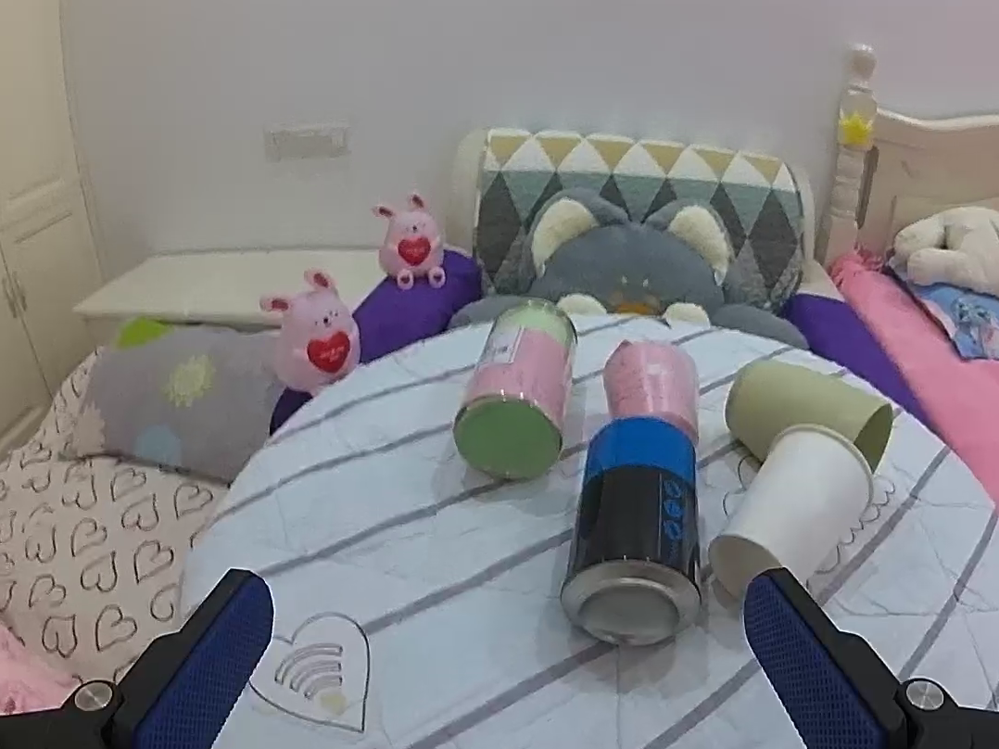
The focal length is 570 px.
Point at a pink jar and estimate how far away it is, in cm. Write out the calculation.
Pixel: (648, 378)
Edge pixels: (605, 391), (697, 393)
Apparent size = √((697 - 605)² + (393 - 391)²) = 92 px
Physical size ≈ 6.2 cm
Depth = focal length × physical size / apparent size = 570 × 6.2 / 92 = 38.4 cm
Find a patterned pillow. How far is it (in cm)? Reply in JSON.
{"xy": [751, 190], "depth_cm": 100.5}
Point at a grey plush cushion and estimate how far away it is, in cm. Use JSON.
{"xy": [184, 399], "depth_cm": 97.6}
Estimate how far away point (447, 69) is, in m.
1.117
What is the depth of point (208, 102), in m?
1.236
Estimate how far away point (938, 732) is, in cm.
5.2
